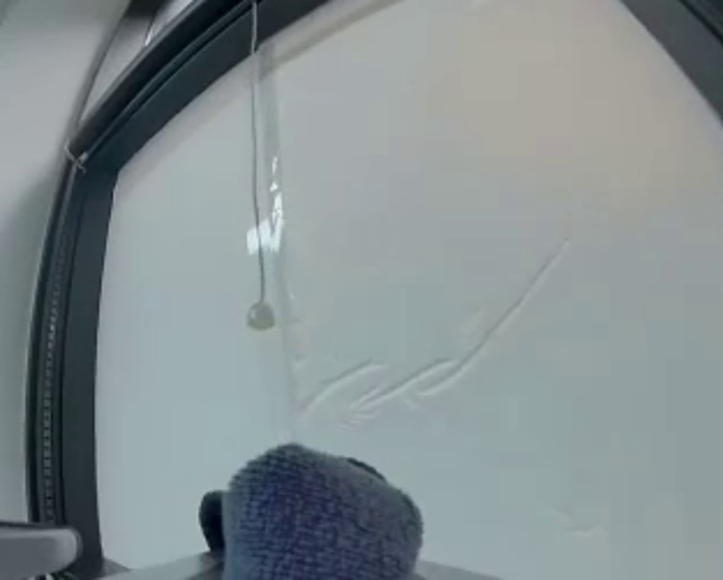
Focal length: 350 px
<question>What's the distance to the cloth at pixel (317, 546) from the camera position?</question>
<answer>5.0 cm</answer>
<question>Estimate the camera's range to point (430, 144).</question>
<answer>30.6 cm</answer>
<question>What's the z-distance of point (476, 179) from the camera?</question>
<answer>27.7 cm</answer>
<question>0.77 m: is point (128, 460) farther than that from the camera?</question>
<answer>No</answer>
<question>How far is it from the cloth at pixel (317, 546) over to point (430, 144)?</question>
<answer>31.5 cm</answer>
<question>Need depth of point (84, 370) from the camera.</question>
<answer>44.5 cm</answer>
